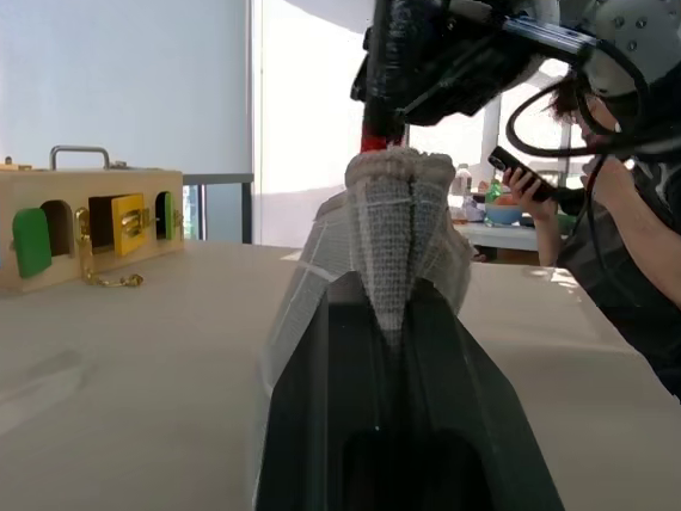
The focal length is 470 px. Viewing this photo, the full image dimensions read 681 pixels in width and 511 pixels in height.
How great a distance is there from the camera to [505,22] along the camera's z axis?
20.8 centimetres

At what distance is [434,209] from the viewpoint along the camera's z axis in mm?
81

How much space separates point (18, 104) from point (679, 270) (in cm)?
122.7

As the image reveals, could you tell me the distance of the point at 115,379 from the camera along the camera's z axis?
0.302m

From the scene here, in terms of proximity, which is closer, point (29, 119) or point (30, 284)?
point (30, 284)

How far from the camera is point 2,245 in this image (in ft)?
1.575

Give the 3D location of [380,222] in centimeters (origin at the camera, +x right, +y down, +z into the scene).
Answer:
(0.7, -0.6, 7.9)

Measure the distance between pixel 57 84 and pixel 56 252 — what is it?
0.540 metres

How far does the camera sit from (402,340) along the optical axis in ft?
0.231

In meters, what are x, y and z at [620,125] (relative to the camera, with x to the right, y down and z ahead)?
(0.181, -0.084, 0.306)

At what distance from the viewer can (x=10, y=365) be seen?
0.317m

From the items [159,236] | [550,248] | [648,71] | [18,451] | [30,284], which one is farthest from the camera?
[550,248]

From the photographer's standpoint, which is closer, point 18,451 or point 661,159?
point 18,451

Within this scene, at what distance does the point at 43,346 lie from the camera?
0.353 metres

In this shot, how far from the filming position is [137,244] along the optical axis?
0.641 meters

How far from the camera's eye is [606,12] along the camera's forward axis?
0.264 metres

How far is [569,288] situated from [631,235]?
35.4 centimetres

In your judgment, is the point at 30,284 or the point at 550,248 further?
the point at 550,248

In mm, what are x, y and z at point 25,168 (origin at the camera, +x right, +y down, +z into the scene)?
(-344, -95, 500)

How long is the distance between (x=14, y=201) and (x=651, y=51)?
55.6 centimetres

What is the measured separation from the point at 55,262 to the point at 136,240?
0.120m

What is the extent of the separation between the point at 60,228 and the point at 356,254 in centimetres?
56.5

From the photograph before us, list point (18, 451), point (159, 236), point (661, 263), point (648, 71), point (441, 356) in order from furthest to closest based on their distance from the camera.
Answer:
point (661, 263) > point (159, 236) > point (648, 71) > point (18, 451) > point (441, 356)
